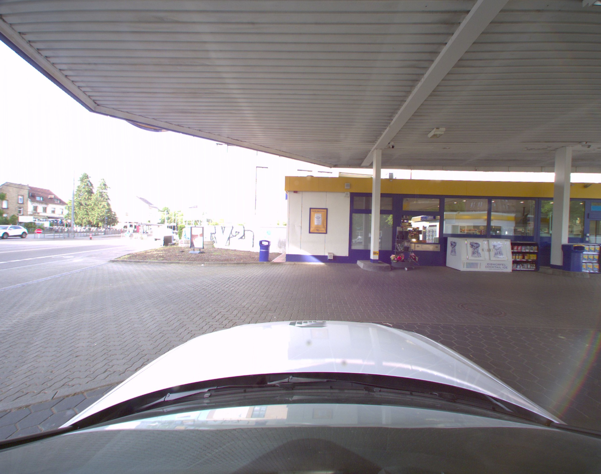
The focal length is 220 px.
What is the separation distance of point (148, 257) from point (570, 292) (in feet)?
51.7

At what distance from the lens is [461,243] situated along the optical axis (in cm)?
834

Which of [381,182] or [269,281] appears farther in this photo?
[381,182]

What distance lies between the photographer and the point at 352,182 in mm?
9209

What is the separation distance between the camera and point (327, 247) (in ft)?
30.8

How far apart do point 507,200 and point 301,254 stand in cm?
925

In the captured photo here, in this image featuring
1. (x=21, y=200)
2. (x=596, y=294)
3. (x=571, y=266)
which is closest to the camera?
(x=596, y=294)

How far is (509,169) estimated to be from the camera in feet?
34.6

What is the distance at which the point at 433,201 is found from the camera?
1064 centimetres

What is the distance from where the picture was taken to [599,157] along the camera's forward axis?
9.16 meters

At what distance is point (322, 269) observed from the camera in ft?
27.2

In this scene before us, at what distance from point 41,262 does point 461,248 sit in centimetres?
1945

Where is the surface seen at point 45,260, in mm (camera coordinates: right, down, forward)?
(-13985, 1300, 12143)

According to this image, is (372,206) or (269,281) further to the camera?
(372,206)

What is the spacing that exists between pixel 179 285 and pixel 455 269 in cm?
934

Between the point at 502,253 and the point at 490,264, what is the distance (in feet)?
1.86

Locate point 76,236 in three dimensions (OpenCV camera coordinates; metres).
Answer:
(-35.06, 0.14, 34.59)

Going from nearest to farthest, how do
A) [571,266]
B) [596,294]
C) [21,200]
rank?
1. [596,294]
2. [571,266]
3. [21,200]

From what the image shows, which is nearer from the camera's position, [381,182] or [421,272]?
[421,272]

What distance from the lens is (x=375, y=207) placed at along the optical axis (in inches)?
329

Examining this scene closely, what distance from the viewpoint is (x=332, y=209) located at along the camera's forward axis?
933 cm

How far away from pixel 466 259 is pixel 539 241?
12.1 feet

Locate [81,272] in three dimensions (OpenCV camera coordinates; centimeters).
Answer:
(-870, 141, 879)
